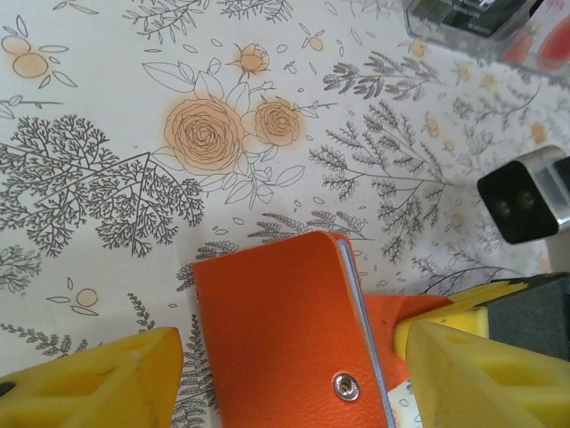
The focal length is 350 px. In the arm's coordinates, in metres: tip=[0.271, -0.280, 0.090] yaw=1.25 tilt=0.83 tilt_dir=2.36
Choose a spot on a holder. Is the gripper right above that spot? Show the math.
Holder: pixel (285, 330)
Spot straight below the gripper: (252, 334)
Offset right in the image ≈ 0.008 m
Offset up in the image ≈ 0.002 m
Image right, in the arm's axes = (cos(yaw), sin(yaw)) = (cos(1.25), sin(1.25)) = (0.315, 0.949)
Image up, in the arm's axes = (-sin(yaw), cos(yaw)) = (-0.949, 0.315)
Move = offset right · image right + offset up · image up = 0.008 · (0.315, 0.949) + 0.002 · (-0.949, 0.315) = (0.001, 0.008) m
Goal = tip + move = (0.271, -0.280) + (0.001, 0.008) = (0.272, -0.272) m
Distance to move = √(0.001² + 0.008²) = 0.008 m
Lined up (within 0.02 m)? 0.008 < 0.02, so yes
